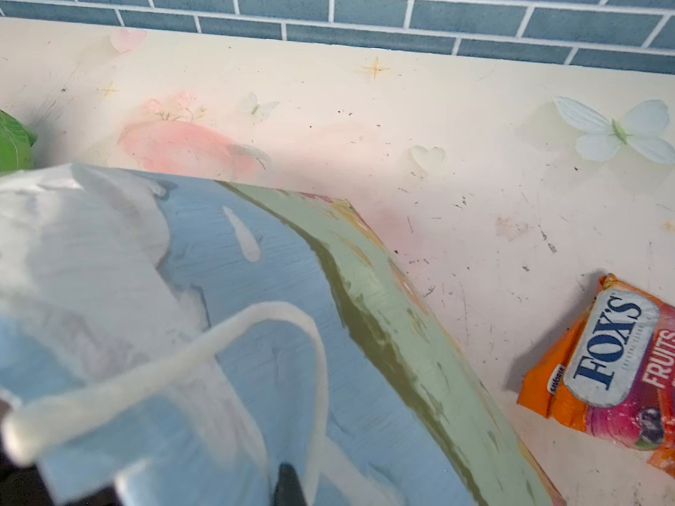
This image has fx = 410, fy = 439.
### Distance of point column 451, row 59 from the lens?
Roughly 20.4 inches from the viewpoint.

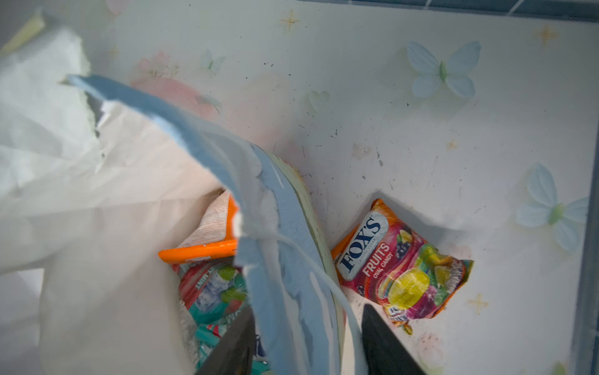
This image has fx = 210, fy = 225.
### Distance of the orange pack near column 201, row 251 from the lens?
Roughly 7.9 inches from the viewpoint.

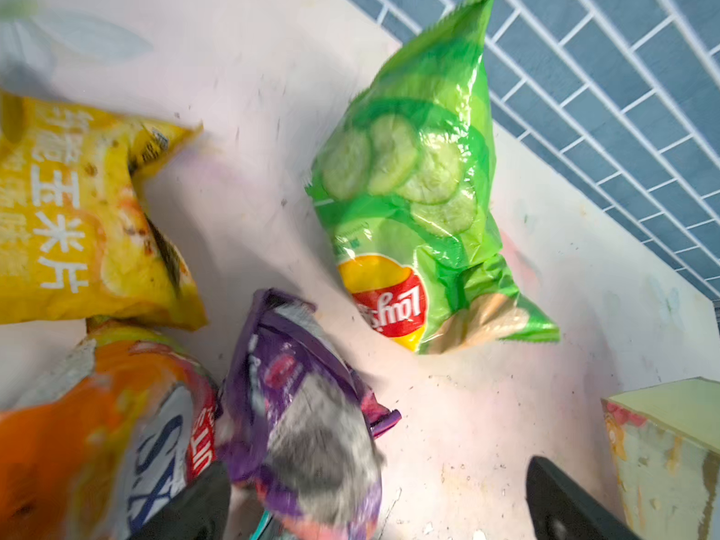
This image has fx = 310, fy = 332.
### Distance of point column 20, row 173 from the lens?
Roughly 5.5 inches from the viewpoint.

